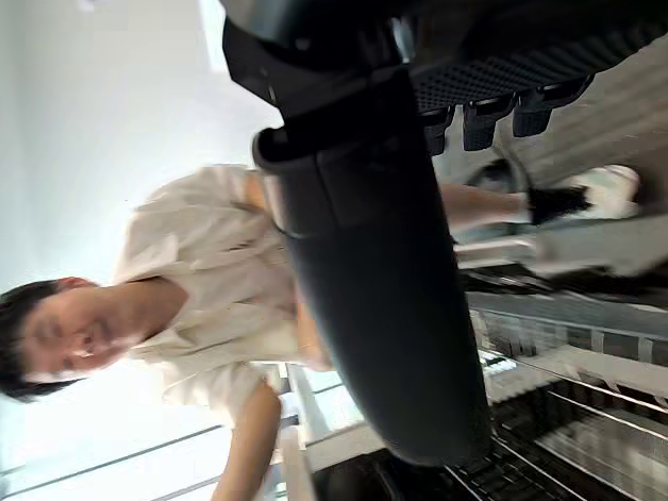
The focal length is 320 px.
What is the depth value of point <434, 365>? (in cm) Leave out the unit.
6.1
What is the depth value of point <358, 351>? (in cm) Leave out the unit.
6.2
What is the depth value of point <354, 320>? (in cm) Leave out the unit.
5.9
